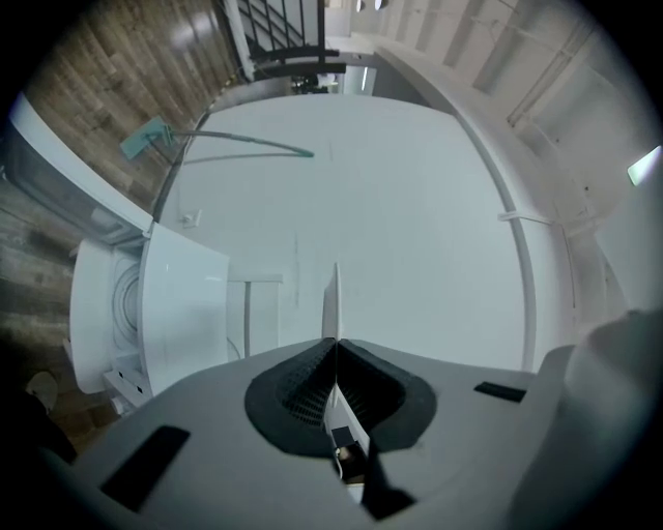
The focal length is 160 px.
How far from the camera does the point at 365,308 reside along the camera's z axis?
516 mm

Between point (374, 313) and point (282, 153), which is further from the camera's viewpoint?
point (282, 153)

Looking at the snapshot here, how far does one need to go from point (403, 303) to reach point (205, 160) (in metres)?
1.20

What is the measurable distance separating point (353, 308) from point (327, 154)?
0.68m

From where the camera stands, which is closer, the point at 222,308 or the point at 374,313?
the point at 222,308

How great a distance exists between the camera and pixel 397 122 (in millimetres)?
721

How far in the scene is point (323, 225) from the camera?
1.869ft

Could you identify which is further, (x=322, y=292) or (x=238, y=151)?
(x=238, y=151)

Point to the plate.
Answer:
(334, 298)

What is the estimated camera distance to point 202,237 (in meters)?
0.54

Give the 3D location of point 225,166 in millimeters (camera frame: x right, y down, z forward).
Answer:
(-542, -489, 619)

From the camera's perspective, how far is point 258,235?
0.55m

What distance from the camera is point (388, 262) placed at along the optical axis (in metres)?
0.55

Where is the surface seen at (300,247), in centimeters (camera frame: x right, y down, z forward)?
(-11.6, -5.5, 55.0)

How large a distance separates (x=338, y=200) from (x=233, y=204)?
443 millimetres

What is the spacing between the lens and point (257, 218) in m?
0.57

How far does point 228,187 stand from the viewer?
59.3cm

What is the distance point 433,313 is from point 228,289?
0.75 meters
